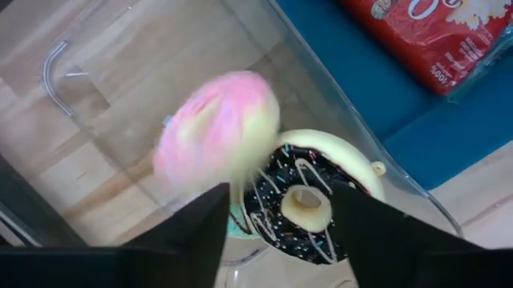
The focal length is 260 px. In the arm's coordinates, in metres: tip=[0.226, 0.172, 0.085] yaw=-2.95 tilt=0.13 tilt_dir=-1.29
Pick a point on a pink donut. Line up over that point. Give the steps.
Pink donut: at (216, 131)
Where the gripper would land: (278, 171)
Gap right in the image ≈ -0.030 m
Gap up in the image ≈ 0.022 m
Image right, in the arm's axes = (cos(yaw), sin(yaw)) = (cos(-2.95), sin(-2.95)) = (-0.982, -0.190)
Image up, in the arm's axes = (-sin(yaw), cos(yaw)) = (0.190, -0.982)
Move = gap right × image right + gap up × image up = -0.030 × (-0.982, -0.190) + 0.022 × (0.190, -0.982) = (0.034, -0.016) m
Target = tip + move = (0.226, 0.172) + (0.034, -0.016) = (0.260, 0.156) m
Length of the move = √(0.034² + (-0.016)²) = 0.038 m
Already lined up (within 0.02 m)? 0.038 ≥ 0.02, so no
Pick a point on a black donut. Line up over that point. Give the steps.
Black donut: at (300, 209)
Where the gripper would land: (278, 171)
Gap right in the image ≈ 0.013 m
Gap up in the image ≈ -0.026 m
Image right, in the arm's axes = (cos(yaw), sin(yaw)) = (cos(-2.95), sin(-2.95)) = (-0.982, -0.190)
Image up, in the arm's axes = (-sin(yaw), cos(yaw)) = (0.190, -0.982)
Move = gap right × image right + gap up × image up = 0.013 × (-0.982, -0.190) + (-0.026) × (0.190, -0.982) = (-0.018, 0.023) m
Target = tip + move = (0.226, 0.172) + (-0.018, 0.023) = (0.208, 0.195) m
Length of the move = √((-0.018)² + 0.023²) = 0.029 m
Already lined up (within 0.02 m)? 0.029 ≥ 0.02, so no
